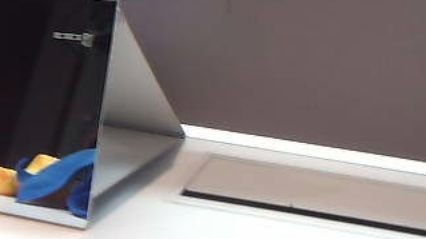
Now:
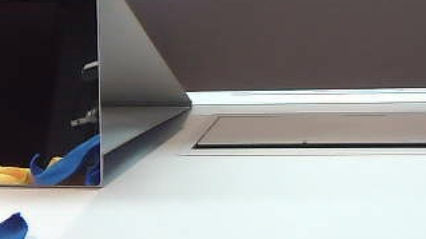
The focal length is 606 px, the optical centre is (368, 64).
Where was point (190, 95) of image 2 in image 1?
[185, 127]
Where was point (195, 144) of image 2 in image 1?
[184, 189]
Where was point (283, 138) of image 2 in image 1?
[271, 196]
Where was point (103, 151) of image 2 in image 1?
[94, 193]
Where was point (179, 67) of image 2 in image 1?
[180, 100]
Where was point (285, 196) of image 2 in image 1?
out of view
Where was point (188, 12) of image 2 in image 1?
[198, 50]
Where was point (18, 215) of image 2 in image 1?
out of view
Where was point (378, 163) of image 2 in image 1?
out of view
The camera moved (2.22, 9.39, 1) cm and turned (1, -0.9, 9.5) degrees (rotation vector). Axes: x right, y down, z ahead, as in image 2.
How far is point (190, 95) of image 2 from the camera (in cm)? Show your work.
Match in image 1: (185, 127)
Lens distortion: small
Corrected for the turn = (185, 127) rotated by (-1, 0.9, -9.5) degrees = (209, 166)
Parallax in y = 166 - 95 = 71 px
Pixels from centre = 166 - 64 = 102 px
Depth = (focal length * move down - pixels from centre * move ahead) / parallax = (606 * 9.39 - 102 * 1) / 71 = (5690.34 - 102) / 71 = 5588.34 / 71 = 78.7 cm
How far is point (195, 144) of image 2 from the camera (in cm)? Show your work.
Match in image 1: (184, 189)
Lens distortion: small
Corrected for the turn = (184, 189) rotated by (-1, 0.9, -9.5) degrees = (218, 227)
Parallax in y = 227 - 144 = 83 px
Pixels from centre = 227 - 64 = 163 px
Depth = (focal length * move down - pixels from centre * move ahead) / parallax = (606 * 9.39 - 163 * 1) / 83 = (5690.34 - 163) / 83 = 5527.34 / 83 = 66.6 cm
